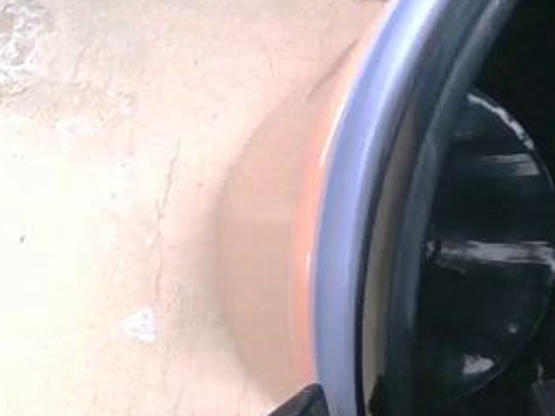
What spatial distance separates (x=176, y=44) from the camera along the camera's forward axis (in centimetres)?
42.8

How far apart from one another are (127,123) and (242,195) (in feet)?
0.212

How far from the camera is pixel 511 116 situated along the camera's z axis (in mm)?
309

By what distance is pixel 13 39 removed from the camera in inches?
16.25

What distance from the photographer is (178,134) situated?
1.398 ft

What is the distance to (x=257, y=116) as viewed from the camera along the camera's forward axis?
0.434m

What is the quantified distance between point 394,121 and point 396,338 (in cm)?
3.8

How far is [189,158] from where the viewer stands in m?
0.427

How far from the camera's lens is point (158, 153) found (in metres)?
0.424

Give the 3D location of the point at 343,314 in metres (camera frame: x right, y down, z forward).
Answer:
(0.012, 0.019, 0.144)

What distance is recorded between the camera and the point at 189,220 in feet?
1.397

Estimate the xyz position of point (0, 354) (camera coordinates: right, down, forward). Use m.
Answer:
(-0.125, 0.069, 0.407)

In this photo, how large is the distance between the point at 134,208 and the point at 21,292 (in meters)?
0.064

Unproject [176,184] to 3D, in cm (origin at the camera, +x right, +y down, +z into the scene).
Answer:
(-4.8, -1.1, 42.6)

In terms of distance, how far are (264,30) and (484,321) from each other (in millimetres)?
207

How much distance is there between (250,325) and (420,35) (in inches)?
12.02

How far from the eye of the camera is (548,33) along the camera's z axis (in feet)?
0.878
